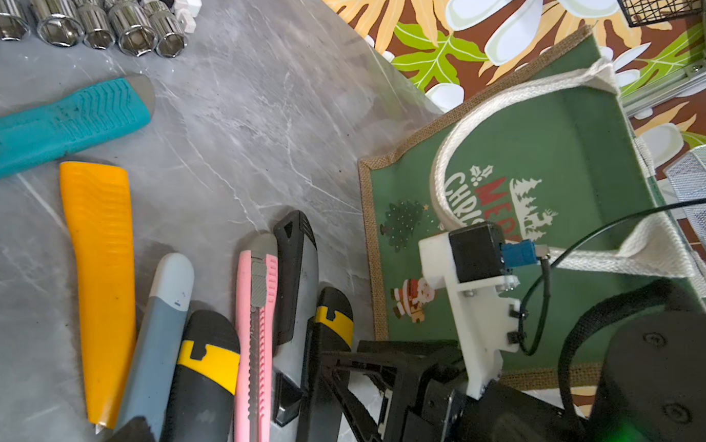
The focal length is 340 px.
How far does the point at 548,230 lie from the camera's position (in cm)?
26.5

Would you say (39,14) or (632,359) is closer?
(632,359)

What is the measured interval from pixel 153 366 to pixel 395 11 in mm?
578

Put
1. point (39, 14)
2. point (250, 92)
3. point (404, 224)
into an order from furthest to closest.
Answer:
point (404, 224), point (250, 92), point (39, 14)

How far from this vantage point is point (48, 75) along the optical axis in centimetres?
20.4

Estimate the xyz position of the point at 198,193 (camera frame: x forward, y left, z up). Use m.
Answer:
(0.255, 0.119, 0.019)

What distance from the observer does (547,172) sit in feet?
0.896

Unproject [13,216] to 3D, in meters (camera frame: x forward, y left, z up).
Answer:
(0.168, 0.181, 0.002)

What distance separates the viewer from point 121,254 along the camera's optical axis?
0.187 m

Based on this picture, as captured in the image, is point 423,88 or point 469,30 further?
point 423,88

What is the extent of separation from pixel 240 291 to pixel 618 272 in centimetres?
24.0

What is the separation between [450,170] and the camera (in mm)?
341

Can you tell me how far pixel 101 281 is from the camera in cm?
17.5

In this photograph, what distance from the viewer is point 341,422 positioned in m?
0.264

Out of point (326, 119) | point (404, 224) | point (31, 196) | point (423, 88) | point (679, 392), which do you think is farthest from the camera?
point (423, 88)

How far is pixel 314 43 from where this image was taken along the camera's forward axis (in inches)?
17.77

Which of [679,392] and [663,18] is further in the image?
[663,18]

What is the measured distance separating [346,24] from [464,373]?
19.48 inches

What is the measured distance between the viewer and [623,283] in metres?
0.218

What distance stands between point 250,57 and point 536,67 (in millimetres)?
263

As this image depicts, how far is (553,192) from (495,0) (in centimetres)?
44.0

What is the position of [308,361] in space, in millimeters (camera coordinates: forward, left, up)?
(263, 36, -104)

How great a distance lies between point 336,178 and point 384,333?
0.164 m
